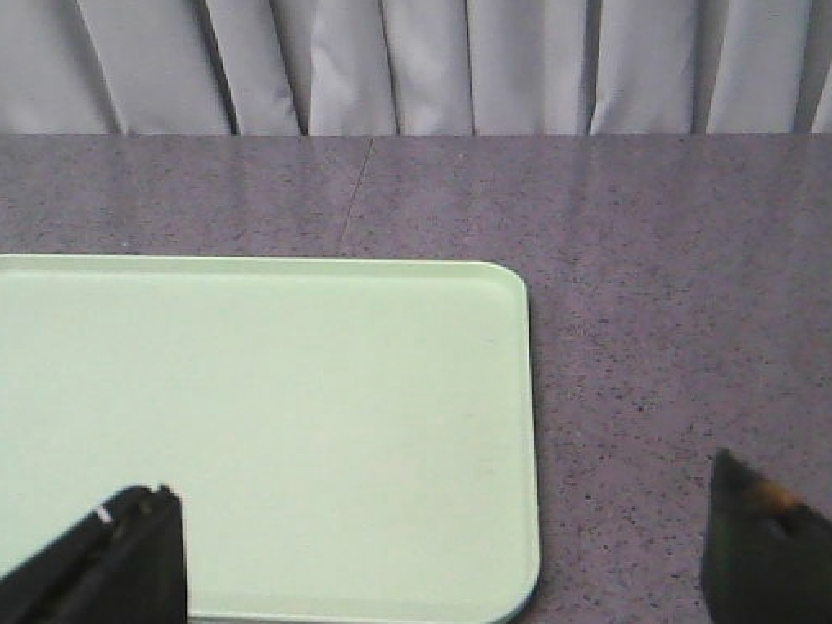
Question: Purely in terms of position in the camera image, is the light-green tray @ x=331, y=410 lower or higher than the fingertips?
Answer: Higher.

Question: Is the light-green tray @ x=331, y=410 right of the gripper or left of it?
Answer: Left.

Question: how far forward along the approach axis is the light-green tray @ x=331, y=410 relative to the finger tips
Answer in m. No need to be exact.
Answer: 0.28 m.

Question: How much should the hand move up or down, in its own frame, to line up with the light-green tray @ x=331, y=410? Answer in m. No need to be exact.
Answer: Down 0.12 m.

